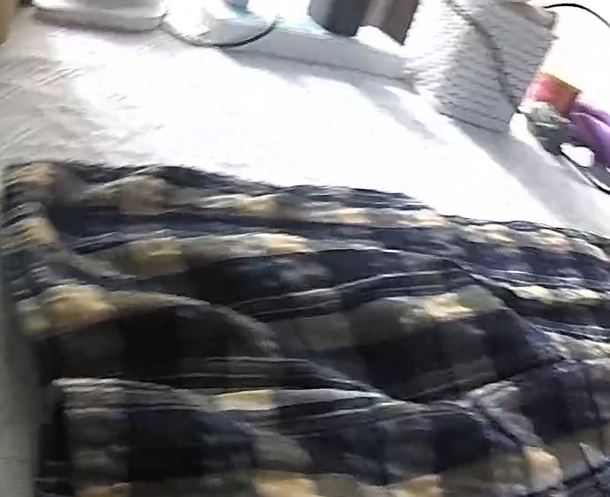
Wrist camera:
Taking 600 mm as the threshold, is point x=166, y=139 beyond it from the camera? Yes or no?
No.
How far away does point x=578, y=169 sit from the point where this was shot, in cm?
Estimated at 51.1 cm.
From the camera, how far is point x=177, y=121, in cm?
Depth: 28.8 cm.
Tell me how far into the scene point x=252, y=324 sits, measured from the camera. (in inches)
Looks like 6.5 in.
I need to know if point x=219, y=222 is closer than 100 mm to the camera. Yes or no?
No.
